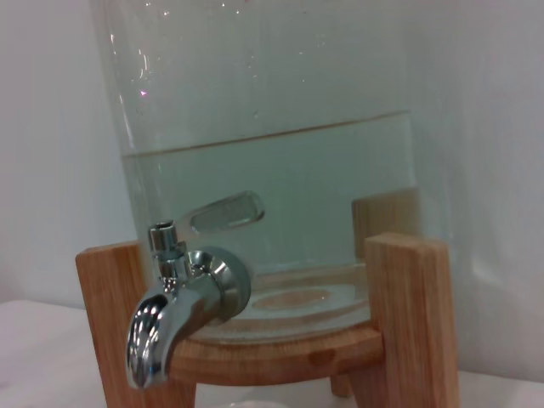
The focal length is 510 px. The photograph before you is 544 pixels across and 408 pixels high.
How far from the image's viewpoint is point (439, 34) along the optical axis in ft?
1.088

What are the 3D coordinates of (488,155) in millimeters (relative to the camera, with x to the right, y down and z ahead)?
(135, -33, 334)

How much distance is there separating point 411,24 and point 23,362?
46.6cm

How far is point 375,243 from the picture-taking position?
0.213 m

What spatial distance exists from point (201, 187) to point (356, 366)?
100 mm

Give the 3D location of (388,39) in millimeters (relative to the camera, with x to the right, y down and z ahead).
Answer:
(74, -113, 351)

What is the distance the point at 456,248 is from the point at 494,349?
3.02 inches

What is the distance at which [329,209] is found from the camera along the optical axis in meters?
0.241

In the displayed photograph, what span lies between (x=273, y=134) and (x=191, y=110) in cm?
3.7

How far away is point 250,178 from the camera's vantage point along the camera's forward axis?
0.736 ft

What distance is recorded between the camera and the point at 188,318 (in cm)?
19.6

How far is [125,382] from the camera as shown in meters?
0.282

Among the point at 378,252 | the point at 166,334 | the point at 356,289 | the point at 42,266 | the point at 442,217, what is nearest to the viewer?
the point at 166,334

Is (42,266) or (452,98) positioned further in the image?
(42,266)

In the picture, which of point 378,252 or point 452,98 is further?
point 452,98

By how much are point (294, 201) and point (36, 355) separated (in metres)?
0.413

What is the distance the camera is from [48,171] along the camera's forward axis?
620 millimetres

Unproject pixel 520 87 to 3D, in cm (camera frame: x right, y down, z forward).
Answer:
(14.6, -7.1, 31.3)

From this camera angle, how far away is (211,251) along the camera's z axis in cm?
21.4

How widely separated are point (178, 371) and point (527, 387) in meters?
0.244

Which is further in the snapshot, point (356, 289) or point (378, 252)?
point (356, 289)

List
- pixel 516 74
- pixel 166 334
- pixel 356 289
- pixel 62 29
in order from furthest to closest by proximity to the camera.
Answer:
pixel 62 29
pixel 516 74
pixel 356 289
pixel 166 334

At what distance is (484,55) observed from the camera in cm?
32.0
